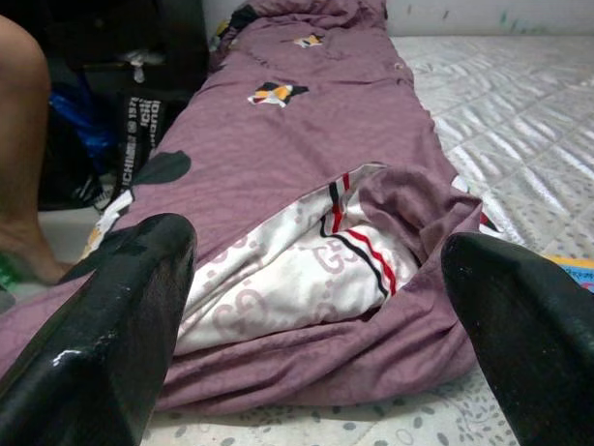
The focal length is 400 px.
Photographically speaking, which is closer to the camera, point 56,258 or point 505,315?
point 505,315

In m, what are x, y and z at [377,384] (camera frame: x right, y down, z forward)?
(0.049, 0.099, 0.242)

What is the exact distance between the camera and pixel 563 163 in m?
0.54

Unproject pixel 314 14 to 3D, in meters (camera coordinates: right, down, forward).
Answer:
(0.054, -0.641, 1.197)

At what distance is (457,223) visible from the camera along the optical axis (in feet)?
0.86

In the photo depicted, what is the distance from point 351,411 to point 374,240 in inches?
5.35

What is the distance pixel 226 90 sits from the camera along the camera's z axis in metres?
0.76

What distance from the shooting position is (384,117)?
1.983 ft

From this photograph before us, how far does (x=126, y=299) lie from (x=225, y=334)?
0.685ft

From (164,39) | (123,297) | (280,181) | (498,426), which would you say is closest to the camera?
(123,297)

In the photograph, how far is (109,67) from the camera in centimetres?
103.2

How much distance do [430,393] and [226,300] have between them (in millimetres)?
150

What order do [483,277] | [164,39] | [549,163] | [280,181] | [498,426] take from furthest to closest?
1. [164,39]
2. [549,163]
3. [280,181]
4. [498,426]
5. [483,277]

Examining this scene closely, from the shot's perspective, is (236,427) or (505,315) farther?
(236,427)

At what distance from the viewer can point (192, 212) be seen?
408 millimetres

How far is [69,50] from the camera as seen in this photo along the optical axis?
99.9 centimetres

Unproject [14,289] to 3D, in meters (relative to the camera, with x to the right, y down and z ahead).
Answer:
(-0.658, 0.155, 0.915)

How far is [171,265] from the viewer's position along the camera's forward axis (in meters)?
0.08

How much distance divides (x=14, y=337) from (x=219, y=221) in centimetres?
18.6

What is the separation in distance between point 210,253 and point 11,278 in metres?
0.87

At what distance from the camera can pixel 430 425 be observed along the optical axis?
24.7 centimetres

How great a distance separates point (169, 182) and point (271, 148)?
143mm
